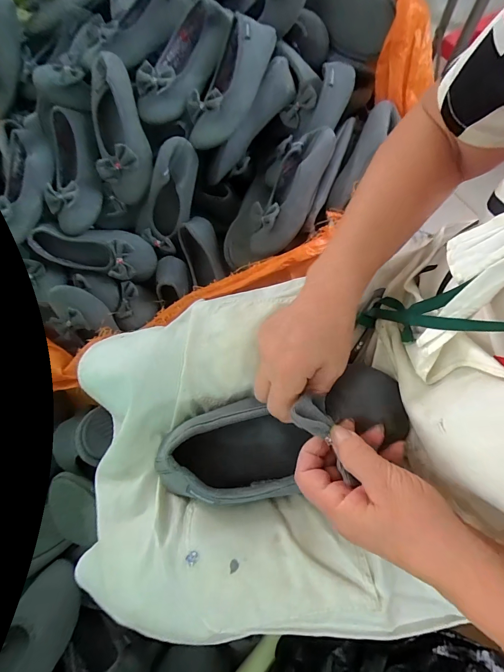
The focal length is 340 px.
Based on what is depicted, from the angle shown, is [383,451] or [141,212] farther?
[141,212]

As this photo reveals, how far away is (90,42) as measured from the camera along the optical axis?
2.131 ft

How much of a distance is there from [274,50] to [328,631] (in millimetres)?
847

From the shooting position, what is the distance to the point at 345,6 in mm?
656

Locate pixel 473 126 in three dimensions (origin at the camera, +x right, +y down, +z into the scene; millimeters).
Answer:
(168, -160, 258)

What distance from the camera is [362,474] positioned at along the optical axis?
23.6 centimetres

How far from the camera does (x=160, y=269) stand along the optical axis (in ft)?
2.200

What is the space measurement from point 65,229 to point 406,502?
2.298 ft

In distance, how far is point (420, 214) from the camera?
1.022 feet

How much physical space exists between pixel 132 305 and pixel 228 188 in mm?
309

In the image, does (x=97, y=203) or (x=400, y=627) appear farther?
(x=97, y=203)

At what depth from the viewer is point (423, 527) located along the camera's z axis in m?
0.212

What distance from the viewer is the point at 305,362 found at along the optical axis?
0.278 metres

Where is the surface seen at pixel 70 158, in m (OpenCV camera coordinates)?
(-0.379, -0.370, 0.708)

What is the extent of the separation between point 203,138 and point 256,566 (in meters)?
0.643

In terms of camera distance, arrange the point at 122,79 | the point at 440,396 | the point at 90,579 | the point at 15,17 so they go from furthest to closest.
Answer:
the point at 15,17, the point at 122,79, the point at 90,579, the point at 440,396

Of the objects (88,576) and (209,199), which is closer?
(88,576)

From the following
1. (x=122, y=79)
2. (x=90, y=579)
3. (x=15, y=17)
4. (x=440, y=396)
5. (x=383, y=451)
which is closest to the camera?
(x=440, y=396)

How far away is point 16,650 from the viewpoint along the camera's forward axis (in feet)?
1.533

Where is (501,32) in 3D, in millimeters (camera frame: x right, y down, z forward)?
(167, -202, 227)

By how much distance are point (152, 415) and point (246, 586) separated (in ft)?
0.569

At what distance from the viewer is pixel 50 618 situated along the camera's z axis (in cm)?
49.4

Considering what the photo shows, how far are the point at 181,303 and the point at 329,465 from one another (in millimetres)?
410
